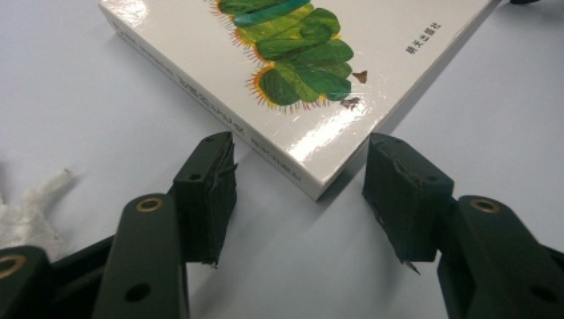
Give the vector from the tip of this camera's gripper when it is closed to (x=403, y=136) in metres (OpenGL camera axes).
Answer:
(0.041, 0.012, -0.008)

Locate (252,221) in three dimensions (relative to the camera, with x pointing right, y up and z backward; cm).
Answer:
(-1.1, -2.2, -10.4)

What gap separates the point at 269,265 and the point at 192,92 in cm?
7.6

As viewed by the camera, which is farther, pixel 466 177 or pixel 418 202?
pixel 466 177

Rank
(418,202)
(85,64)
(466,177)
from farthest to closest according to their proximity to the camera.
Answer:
1. (85,64)
2. (466,177)
3. (418,202)

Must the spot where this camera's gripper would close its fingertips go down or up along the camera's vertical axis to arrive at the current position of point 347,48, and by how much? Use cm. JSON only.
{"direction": "up", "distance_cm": 4.4}

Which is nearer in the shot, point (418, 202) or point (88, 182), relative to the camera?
point (418, 202)

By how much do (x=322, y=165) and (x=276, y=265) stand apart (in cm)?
3.8

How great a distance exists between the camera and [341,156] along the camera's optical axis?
9.1cm

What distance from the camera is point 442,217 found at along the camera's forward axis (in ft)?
0.231

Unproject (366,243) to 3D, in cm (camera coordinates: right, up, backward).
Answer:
(3.0, -3.0, -10.2)

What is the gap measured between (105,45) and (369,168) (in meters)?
0.136

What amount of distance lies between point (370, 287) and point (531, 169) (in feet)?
0.271

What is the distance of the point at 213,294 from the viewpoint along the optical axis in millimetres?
94

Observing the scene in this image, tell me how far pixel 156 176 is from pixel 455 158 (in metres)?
0.119

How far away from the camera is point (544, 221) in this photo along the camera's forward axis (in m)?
0.106

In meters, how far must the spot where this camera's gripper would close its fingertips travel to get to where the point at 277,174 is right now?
0.012

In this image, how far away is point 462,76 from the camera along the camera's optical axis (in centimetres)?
13.4

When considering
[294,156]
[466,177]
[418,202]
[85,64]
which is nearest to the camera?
[418,202]

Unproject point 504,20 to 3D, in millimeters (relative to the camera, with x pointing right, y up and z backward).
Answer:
(117, 73, -150)

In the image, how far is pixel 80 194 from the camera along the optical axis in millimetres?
108

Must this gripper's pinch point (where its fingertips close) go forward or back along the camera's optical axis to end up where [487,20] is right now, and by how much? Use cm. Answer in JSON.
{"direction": "forward", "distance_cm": 3.8}

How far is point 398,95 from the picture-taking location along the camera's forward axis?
4.03 inches

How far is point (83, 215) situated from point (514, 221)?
5.08 inches

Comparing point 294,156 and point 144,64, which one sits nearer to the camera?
point 294,156

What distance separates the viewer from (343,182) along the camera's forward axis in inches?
4.38

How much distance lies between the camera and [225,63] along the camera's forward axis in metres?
0.105
